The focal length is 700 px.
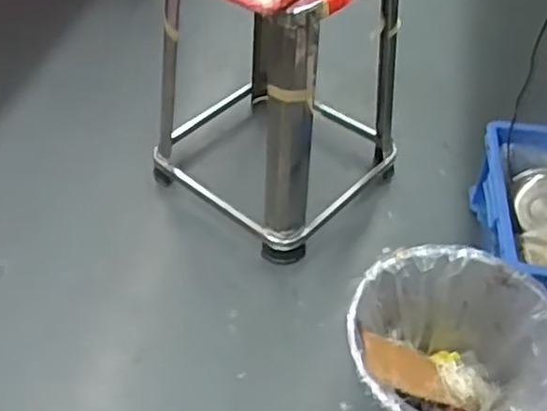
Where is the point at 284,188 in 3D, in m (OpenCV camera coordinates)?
(0.020, -0.030, 1.242)

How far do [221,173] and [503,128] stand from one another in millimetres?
575

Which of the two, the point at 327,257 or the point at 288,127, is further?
the point at 327,257

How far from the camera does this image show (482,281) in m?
0.958

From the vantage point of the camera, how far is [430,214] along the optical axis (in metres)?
1.472

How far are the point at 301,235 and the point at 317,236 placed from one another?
5.6cm

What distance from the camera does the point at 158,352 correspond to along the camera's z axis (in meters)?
1.180

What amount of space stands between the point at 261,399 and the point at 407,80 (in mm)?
1099

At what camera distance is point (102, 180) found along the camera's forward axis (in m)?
1.426

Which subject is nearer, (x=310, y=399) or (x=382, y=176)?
(x=310, y=399)

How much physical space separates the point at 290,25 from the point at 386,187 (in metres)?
0.551

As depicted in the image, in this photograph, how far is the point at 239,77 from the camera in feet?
5.632

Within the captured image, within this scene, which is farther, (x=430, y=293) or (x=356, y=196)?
(x=356, y=196)

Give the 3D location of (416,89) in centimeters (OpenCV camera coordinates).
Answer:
(38.0, -30.9, 186.5)

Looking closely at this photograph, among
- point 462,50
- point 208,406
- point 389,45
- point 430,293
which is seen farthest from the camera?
point 462,50

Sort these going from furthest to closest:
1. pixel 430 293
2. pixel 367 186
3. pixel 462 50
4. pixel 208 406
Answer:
pixel 462 50 > pixel 367 186 > pixel 208 406 > pixel 430 293

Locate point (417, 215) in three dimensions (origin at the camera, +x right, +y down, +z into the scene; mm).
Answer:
(295, 20, 1456)

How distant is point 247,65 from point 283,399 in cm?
93.7

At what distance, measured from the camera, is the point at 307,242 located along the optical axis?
51.09 inches

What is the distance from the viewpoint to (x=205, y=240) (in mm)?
1309

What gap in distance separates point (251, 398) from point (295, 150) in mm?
403

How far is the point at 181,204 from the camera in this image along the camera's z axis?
4.448 ft

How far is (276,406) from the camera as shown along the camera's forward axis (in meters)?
1.058
